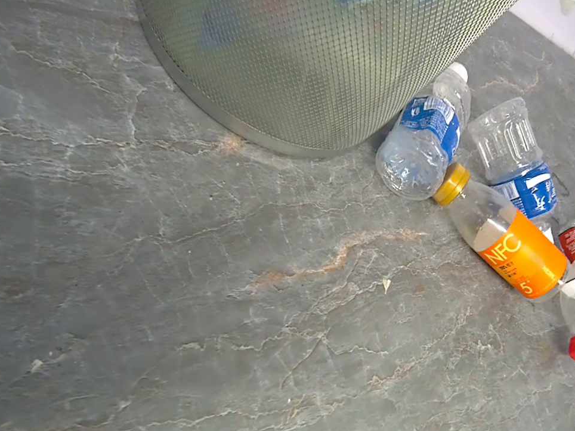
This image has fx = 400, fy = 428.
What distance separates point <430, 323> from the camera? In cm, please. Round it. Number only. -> 34
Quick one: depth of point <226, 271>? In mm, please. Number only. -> 292
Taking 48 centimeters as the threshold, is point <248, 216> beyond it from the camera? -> Nope
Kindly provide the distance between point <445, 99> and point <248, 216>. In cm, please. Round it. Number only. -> 21
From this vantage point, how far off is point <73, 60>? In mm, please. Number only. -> 313
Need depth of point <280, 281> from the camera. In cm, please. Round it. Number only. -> 30
